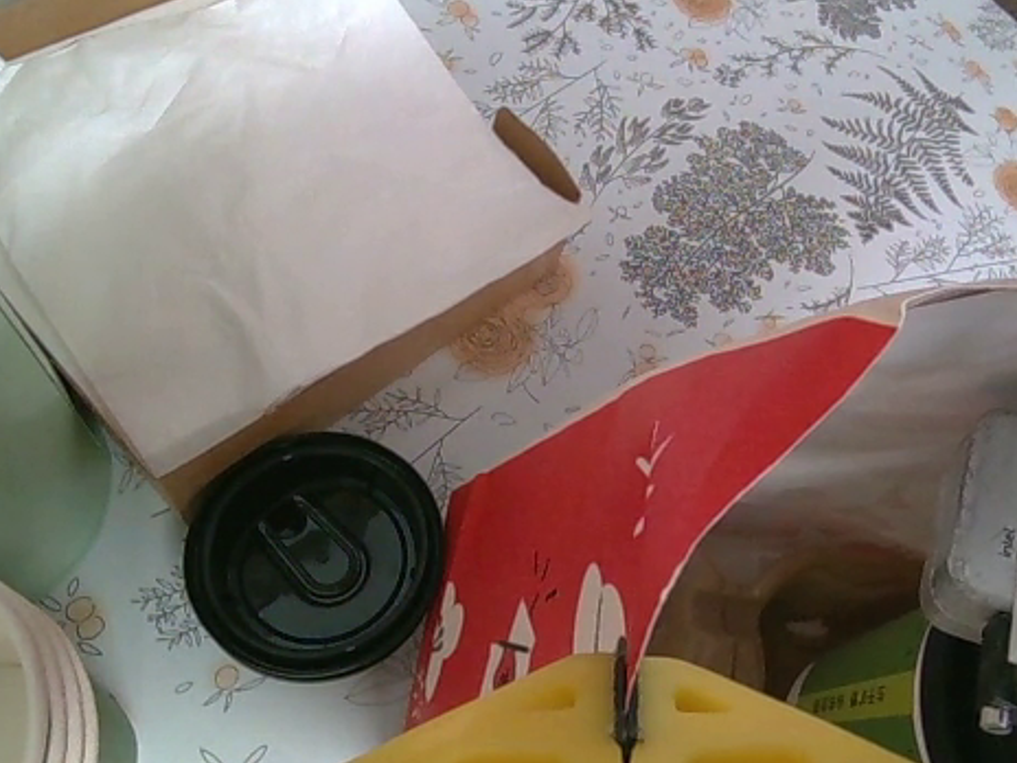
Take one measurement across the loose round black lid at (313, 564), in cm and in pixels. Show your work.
Physical span ~ 9.0 cm
Endpoints: (313, 435), (313, 680)
Span in the image = 680 - 435 = 245 px
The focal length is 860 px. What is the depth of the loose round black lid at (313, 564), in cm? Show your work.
Depth = focal length * physical span / span in the image = 860 * 9.0 / 245 = 31.6 cm
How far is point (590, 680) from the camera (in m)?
0.084
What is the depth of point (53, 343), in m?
0.310
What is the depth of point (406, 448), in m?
0.371
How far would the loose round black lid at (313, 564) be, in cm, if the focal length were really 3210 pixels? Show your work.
Depth = focal length * physical span / span in the image = 3210 * 9.0 / 245 = 117.9 cm
